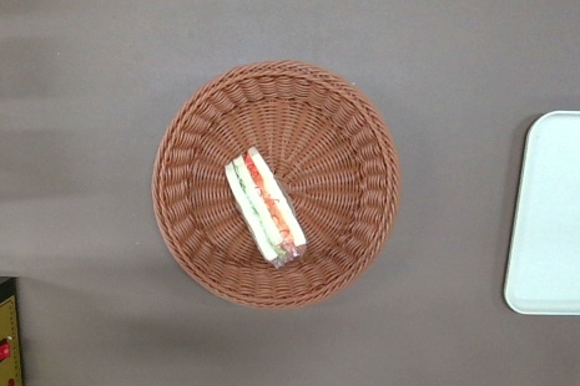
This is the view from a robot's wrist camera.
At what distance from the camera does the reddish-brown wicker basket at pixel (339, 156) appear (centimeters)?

60.4

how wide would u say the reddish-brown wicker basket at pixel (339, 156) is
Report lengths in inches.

11.5

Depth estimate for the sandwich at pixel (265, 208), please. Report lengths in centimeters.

54.1

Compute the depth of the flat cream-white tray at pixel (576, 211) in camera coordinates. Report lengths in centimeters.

62.7

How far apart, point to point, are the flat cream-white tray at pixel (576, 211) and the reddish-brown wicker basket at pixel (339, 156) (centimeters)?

32.2

